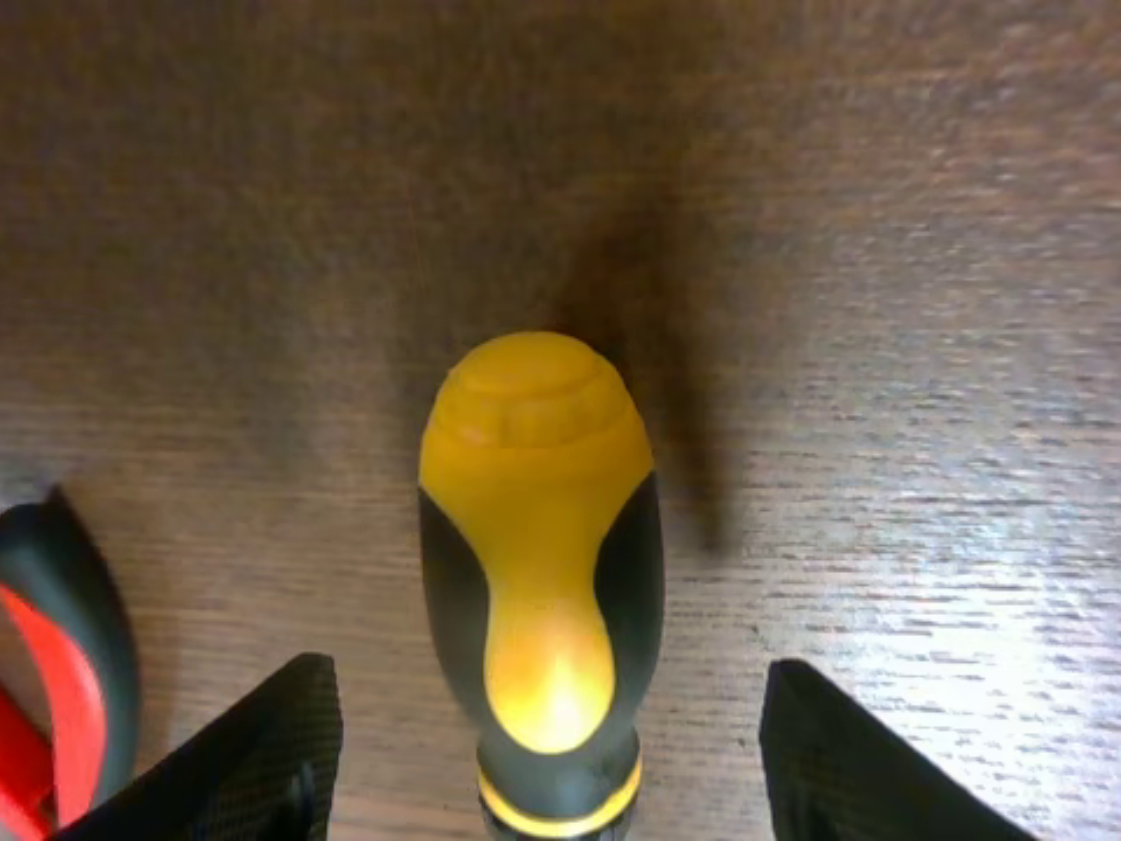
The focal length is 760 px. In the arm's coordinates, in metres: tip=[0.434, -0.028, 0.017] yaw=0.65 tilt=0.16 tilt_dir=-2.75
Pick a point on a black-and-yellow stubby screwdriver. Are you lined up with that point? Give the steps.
Black-and-yellow stubby screwdriver: at (542, 557)
Spot straight below the gripper: (547, 696)
Offset right in the picture: about 0.000 m
Offset up in the picture: about 0.025 m
Picture right, in the arm's axes = (cos(yaw), sin(yaw)) = (cos(0.65), sin(0.65)) = (0.796, 0.605)
Picture up, in the arm's axes = (-sin(yaw), cos(yaw)) = (-0.605, 0.796)
Move = offset right * picture right + offset up * picture up = 0.000 * (0.796, 0.605) + 0.025 * (-0.605, 0.796) = (-0.015, 0.020) m
Goal = tip + move = (0.434, -0.028) + (-0.015, 0.020) = (0.419, -0.008) m
Distance to move = sqrt((-0.015)^2 + 0.020^2) = 0.025 m
Lined up (within 0.02 m)? 0.025 >= 0.02, so no
